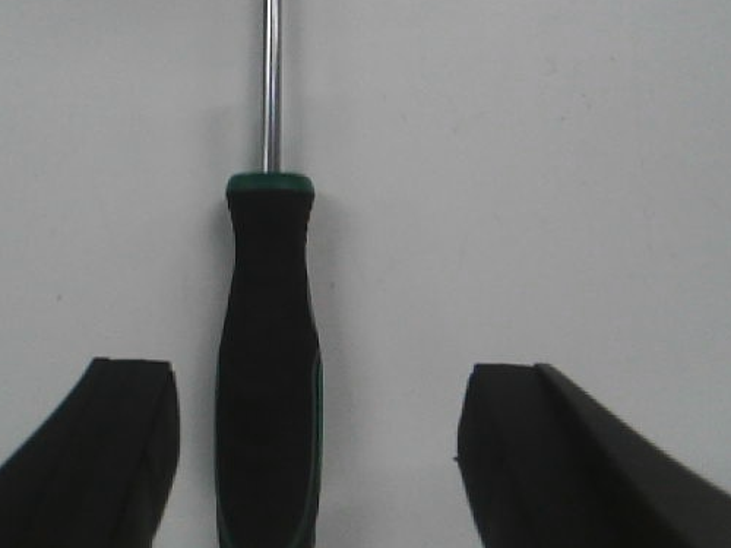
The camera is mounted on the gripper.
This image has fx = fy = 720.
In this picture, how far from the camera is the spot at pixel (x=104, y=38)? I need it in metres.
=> 0.21 metres.
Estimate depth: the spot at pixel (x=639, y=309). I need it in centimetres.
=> 23 centimetres.
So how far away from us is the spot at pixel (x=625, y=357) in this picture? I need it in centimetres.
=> 23 centimetres.
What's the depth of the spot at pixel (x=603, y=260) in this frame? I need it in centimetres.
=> 23 centimetres.
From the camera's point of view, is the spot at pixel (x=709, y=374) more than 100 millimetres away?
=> Yes.
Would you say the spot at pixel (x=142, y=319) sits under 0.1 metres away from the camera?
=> No.
